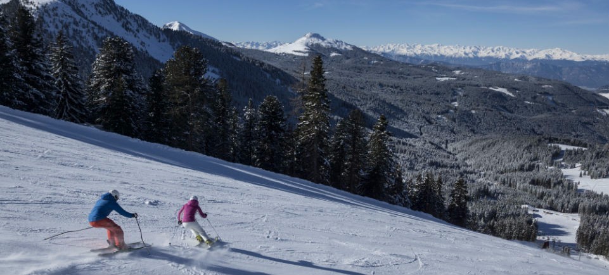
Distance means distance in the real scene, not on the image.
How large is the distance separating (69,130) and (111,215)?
52.5 ft

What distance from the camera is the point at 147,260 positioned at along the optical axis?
277 inches

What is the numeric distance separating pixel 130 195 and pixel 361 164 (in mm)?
26215

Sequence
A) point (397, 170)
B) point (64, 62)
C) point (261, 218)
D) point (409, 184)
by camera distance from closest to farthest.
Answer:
1. point (261, 218)
2. point (64, 62)
3. point (397, 170)
4. point (409, 184)

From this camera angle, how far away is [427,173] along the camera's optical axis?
50594 mm

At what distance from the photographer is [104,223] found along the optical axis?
7.30 m

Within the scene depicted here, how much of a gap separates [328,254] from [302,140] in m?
21.5

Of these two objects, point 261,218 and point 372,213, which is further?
point 372,213

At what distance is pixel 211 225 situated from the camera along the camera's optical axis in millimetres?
9867

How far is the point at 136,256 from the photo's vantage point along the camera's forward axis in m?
7.11

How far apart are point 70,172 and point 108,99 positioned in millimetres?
19234

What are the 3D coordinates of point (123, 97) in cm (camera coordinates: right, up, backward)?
(-1668, 370, -2934)

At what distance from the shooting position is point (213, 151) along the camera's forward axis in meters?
37.9

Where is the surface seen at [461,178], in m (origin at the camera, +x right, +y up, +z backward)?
(26.33, -6.85, -53.44)

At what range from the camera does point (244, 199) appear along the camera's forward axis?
1362cm

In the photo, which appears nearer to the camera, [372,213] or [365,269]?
[365,269]

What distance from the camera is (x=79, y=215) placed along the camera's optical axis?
8695mm

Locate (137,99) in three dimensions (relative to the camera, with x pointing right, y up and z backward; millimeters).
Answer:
(-16340, 3697, -31266)

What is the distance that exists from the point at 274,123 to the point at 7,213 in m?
26.8

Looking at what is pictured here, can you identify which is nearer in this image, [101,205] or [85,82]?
[101,205]

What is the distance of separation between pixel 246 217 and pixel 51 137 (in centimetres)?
1412

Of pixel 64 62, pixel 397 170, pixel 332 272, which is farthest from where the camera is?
pixel 397 170

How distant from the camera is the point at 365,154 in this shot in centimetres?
3541
